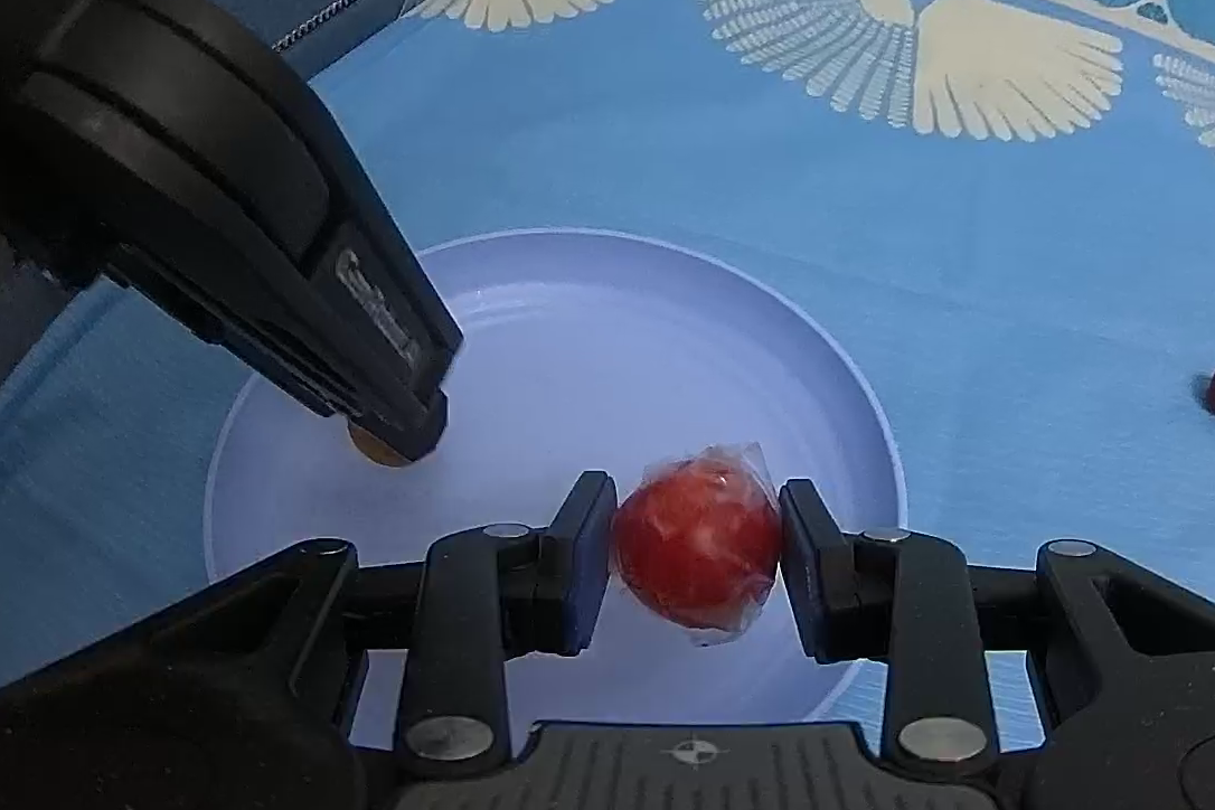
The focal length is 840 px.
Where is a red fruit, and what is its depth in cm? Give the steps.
Position in the image: (695, 540)
Edges: (648, 607), (757, 479)
Size in the image = √((757 − 648)² + (607 − 479)²) = 168 px
Real size ≈ 2.7 cm
Distance = focal length × real size ÷ size in the image = 840 × 2.7 ÷ 168 = 13.5 cm
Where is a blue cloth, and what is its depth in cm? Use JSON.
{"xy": [1037, 309], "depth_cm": 31.9}
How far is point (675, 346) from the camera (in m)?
0.282
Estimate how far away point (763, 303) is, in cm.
28.1
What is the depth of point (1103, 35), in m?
0.467
